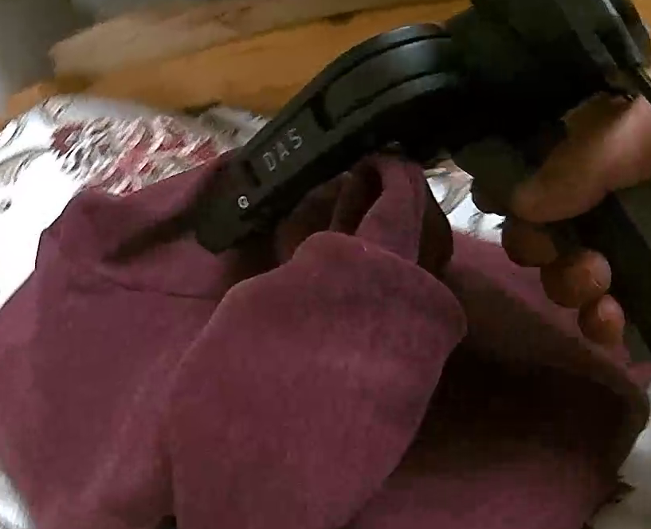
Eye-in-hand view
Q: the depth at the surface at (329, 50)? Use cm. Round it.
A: The surface at (329, 50) sits about 50 cm away.
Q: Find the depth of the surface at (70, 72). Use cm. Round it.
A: Roughly 66 cm from the viewpoint.
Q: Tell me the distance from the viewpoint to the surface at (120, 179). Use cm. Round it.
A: I'd say 45 cm.
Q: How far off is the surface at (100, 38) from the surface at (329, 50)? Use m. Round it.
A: 0.29 m
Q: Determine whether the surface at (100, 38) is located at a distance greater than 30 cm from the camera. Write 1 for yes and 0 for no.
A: 1
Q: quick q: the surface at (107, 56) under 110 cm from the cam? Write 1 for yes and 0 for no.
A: 1
